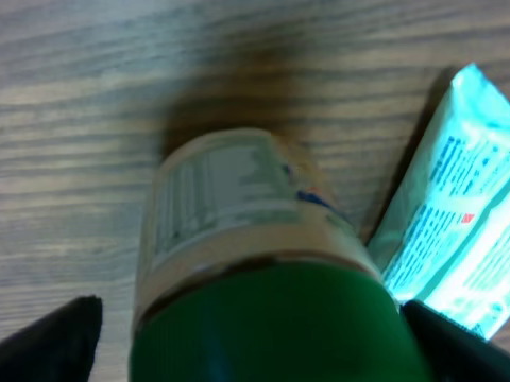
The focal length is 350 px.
### From the gripper's fingertips, what is the position of the packet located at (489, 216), in m? Axes: x right, y down, z forward.
[0.089, -0.025, 0.032]

